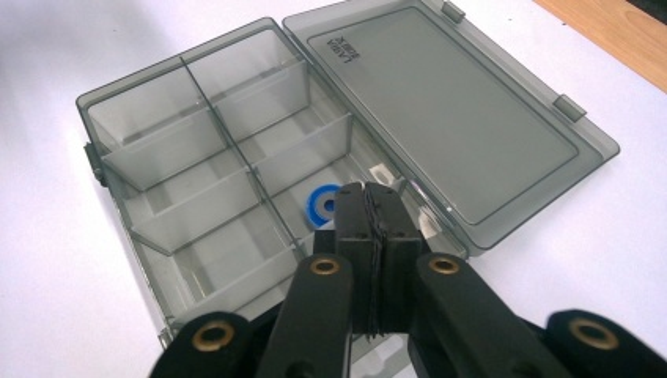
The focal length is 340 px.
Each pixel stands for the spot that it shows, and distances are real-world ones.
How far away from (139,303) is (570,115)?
0.30m

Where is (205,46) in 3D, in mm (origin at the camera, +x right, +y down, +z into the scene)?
(-81, -90, 215)

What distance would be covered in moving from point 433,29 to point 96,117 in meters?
0.25

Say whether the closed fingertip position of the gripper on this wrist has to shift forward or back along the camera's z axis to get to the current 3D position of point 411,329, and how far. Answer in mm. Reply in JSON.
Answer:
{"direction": "back", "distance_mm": 35}

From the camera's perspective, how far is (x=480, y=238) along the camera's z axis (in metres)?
0.20

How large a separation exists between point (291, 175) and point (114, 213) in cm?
11.3

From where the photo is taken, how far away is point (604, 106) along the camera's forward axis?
9.51 inches

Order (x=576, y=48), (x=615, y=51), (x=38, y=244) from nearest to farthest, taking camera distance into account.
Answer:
(x=38, y=244), (x=576, y=48), (x=615, y=51)

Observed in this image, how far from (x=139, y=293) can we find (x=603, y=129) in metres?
0.31

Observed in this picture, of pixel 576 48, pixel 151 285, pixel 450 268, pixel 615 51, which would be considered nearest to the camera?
pixel 450 268

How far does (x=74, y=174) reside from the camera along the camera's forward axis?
0.22 m

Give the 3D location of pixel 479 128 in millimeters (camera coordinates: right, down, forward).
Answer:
(101, -42, 235)

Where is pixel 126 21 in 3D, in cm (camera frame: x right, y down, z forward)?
(-17.4, -14.1, 28.6)

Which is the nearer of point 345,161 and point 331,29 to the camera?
point 345,161

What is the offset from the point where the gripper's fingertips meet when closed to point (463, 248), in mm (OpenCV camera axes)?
(52, 21, 48)

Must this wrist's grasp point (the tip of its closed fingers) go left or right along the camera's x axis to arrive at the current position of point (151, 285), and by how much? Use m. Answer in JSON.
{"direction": "left", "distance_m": 0.089}

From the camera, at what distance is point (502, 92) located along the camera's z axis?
9.78 inches

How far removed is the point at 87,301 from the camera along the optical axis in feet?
0.61

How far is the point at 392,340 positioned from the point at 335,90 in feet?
0.44

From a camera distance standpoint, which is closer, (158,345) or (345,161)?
(158,345)

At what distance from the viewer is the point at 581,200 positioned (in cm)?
21.1

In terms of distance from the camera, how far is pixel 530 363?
1.85 inches

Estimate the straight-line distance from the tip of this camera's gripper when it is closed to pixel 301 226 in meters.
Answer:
0.10

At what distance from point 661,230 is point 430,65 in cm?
17.9

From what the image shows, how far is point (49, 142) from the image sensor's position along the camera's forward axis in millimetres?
233

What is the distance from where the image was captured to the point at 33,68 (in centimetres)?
26.3

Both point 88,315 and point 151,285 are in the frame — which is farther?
point 88,315
